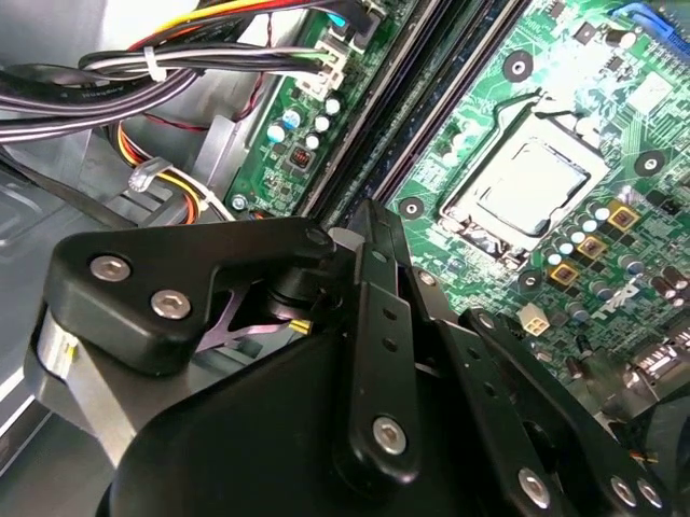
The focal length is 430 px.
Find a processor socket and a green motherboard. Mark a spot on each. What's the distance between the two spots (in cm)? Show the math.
Processor socket: at (535, 169), depth: about 18.8 cm
Green motherboard: at (542, 204), depth: about 19.5 cm
Gap in the image plane: about 1.6 cm
Depth gap = 19.5 - 18.8 = 0.7 cm
Distance = sqrt(gap in the image plane^2 + depth gap^2) = sqrt(1.6^2 + 0.7^2) = 1.7 cm
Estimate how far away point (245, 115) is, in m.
0.200
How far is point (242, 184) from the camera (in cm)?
20.9
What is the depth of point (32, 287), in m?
0.127
